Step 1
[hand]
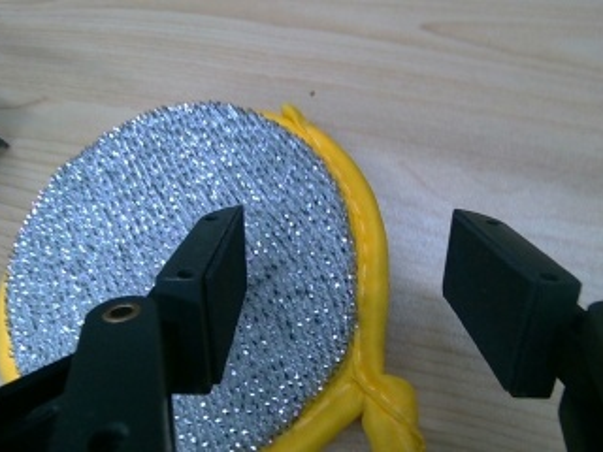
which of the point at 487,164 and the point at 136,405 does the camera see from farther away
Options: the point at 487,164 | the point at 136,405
the point at 487,164
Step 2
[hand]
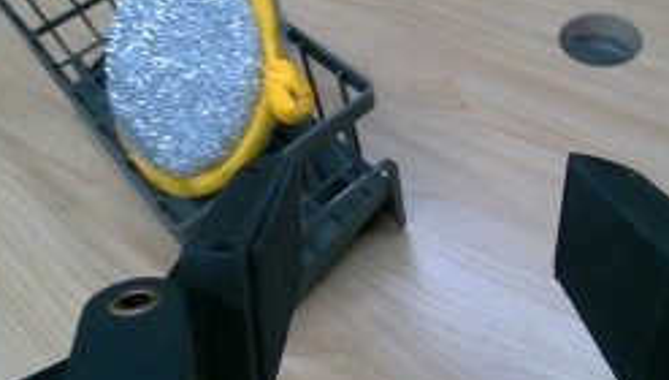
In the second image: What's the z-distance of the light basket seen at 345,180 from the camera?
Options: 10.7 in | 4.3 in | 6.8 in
10.7 in
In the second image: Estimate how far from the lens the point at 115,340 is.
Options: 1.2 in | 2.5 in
2.5 in
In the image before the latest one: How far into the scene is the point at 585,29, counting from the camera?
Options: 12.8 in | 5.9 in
5.9 in
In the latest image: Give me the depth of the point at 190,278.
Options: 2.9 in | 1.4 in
2.9 in
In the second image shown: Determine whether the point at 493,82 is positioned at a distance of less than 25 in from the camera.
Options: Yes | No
Yes
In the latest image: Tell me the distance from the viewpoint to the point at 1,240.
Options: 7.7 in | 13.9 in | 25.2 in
13.9 in
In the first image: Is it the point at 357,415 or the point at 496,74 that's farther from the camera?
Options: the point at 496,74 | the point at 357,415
the point at 496,74
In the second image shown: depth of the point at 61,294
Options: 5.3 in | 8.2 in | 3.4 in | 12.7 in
12.7 in
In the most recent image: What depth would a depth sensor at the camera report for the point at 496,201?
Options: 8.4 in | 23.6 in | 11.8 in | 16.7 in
11.8 in
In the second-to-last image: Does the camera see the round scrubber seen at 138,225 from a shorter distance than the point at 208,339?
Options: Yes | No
No
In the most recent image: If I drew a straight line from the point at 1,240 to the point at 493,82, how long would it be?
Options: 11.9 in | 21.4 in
11.9 in
